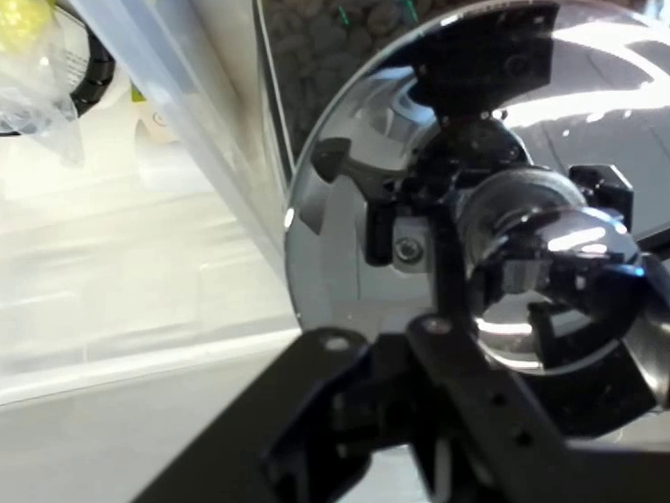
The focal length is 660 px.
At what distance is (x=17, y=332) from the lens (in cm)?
41.8

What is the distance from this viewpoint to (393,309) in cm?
18.1

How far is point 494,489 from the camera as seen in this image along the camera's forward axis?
7.8cm

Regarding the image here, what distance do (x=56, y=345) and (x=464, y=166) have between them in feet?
1.057

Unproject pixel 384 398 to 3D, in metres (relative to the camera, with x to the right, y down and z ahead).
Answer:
(0.009, 0.026, 0.118)

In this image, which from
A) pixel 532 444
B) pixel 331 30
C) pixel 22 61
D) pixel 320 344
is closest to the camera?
pixel 532 444

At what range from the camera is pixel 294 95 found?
0.200 m

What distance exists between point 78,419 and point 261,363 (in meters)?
0.112

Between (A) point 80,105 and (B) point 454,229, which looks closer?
(B) point 454,229

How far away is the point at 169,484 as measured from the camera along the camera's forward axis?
9.0 cm

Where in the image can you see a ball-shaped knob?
[554, 300]

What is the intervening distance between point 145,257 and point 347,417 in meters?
0.327

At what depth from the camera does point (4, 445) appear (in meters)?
0.419

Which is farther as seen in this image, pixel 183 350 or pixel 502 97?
pixel 183 350

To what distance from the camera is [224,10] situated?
0.287 m

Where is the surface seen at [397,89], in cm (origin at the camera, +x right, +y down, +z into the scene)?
(1.6, -4.0, 16.0)

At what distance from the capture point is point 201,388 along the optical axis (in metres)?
0.404

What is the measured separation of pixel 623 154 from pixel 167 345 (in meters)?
0.300
